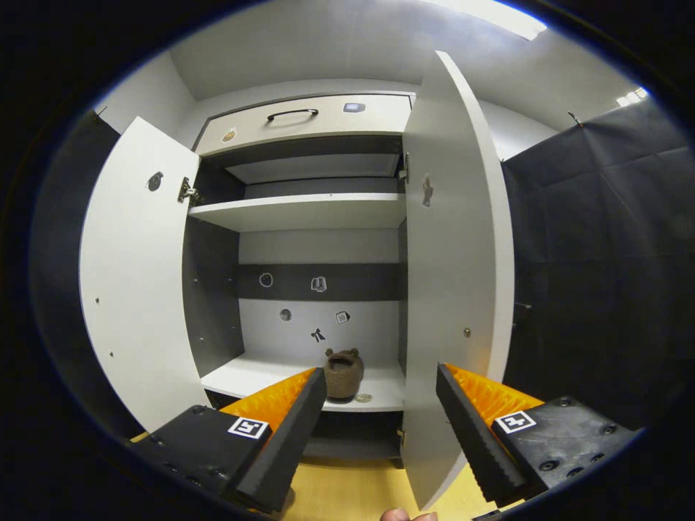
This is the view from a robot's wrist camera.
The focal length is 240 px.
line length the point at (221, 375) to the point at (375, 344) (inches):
18.0
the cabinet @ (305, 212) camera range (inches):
19.6
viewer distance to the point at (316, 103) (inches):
16.2
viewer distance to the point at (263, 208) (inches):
17.8
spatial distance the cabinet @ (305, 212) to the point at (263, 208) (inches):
3.8
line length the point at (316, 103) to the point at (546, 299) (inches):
45.0
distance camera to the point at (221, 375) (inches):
18.1
